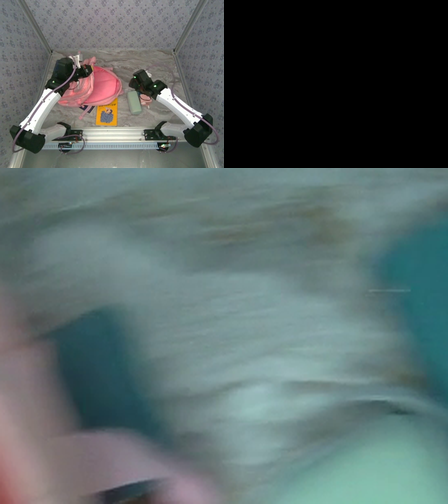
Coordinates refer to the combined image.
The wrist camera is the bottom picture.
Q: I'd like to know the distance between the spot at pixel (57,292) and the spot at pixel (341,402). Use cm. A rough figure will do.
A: 16
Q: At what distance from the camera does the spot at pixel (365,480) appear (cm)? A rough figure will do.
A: 22
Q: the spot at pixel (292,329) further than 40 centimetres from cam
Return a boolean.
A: false
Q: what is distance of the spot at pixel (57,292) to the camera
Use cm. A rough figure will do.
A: 34
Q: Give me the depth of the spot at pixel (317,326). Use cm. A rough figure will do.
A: 28
